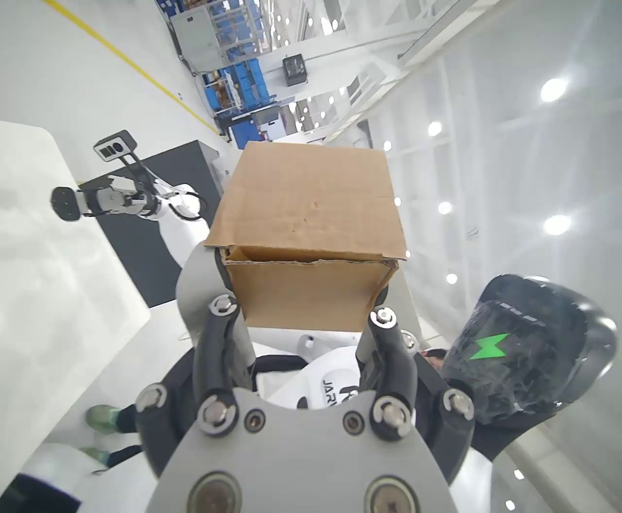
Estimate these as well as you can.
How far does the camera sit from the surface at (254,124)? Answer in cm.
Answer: ~743.8 cm
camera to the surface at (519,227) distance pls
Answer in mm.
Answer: ~5979 mm
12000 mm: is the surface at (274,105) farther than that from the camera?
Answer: No
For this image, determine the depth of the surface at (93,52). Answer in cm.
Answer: ~179.7 cm
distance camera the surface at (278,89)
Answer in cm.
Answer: ~720.8 cm
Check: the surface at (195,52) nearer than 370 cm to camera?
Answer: No
